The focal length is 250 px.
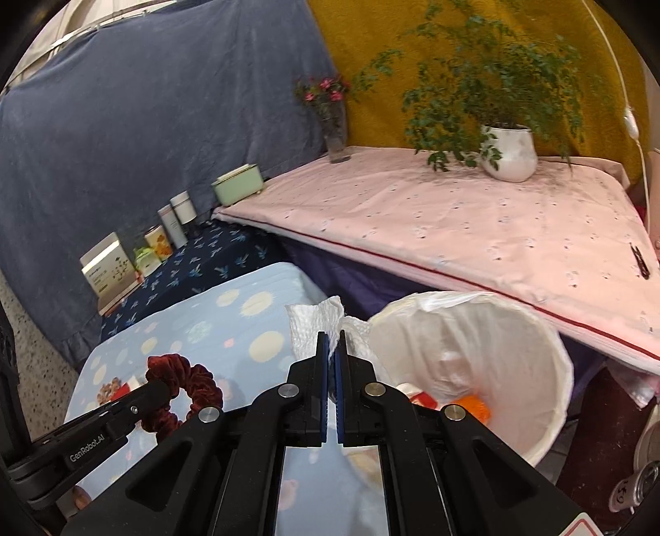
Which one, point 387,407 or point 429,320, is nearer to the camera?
point 387,407

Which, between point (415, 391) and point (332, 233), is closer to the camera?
point (415, 391)

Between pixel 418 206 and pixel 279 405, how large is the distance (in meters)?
0.490

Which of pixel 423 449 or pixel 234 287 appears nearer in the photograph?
pixel 423 449

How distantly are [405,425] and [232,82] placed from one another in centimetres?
123.1

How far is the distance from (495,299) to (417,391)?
19.1 cm

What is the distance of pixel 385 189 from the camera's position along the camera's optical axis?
60.0 centimetres

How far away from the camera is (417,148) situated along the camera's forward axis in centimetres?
62.1

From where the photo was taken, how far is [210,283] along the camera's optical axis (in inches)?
29.72

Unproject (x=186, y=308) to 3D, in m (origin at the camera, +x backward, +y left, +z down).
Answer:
(-0.476, 0.305, 0.064)

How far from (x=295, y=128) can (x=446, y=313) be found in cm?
111.8

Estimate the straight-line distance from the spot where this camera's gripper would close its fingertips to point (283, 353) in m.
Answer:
0.207

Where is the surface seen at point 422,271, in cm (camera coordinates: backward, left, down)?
(-34.4, -12.7, -0.8)

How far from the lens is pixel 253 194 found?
0.952 metres

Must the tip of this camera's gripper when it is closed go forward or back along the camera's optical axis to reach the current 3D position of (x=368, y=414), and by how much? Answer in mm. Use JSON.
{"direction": "back", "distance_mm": 57}

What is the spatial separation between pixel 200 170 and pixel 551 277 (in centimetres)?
116.3

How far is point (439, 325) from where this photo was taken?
31.3 cm

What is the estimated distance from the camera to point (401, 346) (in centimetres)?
33.7

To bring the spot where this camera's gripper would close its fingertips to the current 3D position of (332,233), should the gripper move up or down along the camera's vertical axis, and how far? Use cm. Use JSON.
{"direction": "up", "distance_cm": 11.9}

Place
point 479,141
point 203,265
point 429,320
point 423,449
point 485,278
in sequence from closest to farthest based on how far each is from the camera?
point 423,449, point 485,278, point 429,320, point 479,141, point 203,265

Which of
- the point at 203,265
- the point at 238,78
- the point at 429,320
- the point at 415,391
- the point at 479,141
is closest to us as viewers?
the point at 429,320

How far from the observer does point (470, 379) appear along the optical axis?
345 millimetres

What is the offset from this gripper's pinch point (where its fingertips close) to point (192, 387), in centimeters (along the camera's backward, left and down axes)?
(-3.8, 11.1, 5.0)

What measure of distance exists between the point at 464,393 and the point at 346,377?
0.391m

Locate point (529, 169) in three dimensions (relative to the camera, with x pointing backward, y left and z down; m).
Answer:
(-0.436, -0.476, -0.260)

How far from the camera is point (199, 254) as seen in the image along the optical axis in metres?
0.802

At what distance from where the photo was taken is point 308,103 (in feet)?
2.965
